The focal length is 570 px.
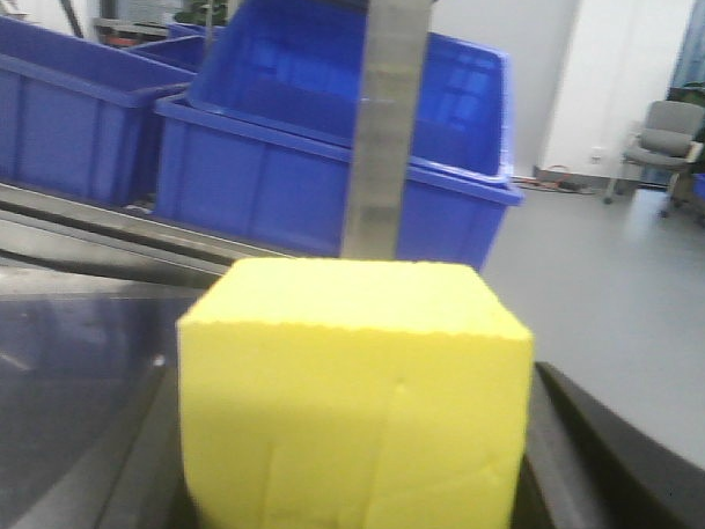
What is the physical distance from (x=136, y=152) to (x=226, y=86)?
0.165m

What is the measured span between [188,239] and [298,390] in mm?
671

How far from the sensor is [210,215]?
2.420 ft

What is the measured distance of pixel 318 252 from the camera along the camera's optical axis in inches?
28.91

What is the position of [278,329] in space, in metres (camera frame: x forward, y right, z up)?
(0.077, -0.010, -0.009)

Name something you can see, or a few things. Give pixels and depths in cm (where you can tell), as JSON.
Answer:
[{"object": "chair", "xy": [658, 133]}, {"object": "yellow foam block", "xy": [351, 405], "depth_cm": 7.9}]

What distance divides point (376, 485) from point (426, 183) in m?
0.635

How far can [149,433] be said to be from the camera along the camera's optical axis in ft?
0.298

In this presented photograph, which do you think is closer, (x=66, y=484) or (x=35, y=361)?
(x=66, y=484)

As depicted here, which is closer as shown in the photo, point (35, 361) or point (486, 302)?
point (486, 302)

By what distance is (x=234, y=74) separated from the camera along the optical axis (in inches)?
33.12

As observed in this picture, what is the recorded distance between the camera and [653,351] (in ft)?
8.125

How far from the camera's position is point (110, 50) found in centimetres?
88.3

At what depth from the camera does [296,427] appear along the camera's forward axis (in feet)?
0.265

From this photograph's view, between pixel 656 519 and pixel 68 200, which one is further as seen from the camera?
pixel 68 200

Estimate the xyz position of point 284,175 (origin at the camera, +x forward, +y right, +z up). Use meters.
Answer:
(0.716, -0.086, 0.112)

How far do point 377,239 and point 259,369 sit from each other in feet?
1.926

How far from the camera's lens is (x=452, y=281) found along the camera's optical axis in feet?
0.323
